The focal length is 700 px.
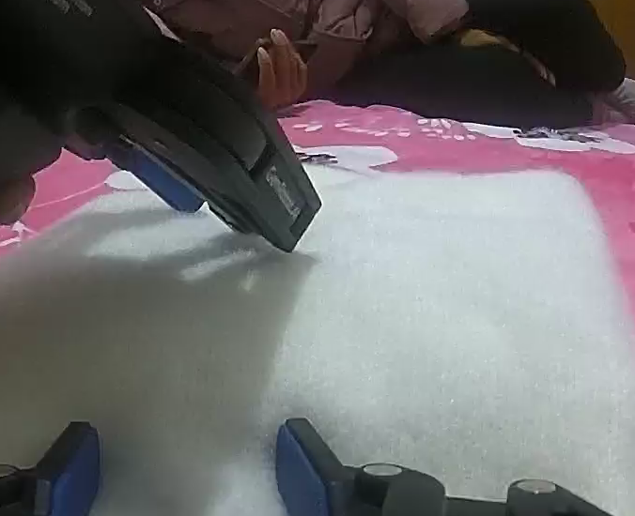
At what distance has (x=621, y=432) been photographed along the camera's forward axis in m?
0.147

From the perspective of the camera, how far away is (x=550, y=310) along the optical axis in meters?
0.183

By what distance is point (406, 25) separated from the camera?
101.6 cm

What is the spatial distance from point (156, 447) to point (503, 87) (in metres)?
0.855

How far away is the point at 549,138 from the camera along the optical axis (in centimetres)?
84.8

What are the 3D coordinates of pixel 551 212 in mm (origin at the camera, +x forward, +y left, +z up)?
(256, -89, 17)

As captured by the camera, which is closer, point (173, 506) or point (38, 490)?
point (38, 490)

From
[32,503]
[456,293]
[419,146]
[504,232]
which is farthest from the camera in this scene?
[419,146]

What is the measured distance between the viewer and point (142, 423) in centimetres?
14.1

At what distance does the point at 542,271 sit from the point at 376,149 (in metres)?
0.514

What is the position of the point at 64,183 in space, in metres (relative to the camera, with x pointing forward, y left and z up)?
(0.567, 0.212, 0.065)

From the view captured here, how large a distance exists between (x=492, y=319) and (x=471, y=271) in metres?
0.029

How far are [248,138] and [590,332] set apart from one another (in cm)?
9.9

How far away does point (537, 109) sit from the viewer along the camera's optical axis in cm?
91.1

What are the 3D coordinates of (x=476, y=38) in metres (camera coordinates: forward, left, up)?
(0.931, -0.228, 0.300)

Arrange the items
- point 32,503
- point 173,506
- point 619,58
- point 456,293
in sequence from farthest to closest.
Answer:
point 619,58 → point 456,293 → point 173,506 → point 32,503

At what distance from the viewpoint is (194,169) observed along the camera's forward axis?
0.169 metres

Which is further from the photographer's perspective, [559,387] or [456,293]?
[456,293]

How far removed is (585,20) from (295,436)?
0.956m

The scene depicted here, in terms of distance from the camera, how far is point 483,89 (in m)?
0.902

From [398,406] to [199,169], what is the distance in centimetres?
7.2

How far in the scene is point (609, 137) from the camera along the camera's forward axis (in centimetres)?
89.2

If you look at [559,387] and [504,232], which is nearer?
[559,387]
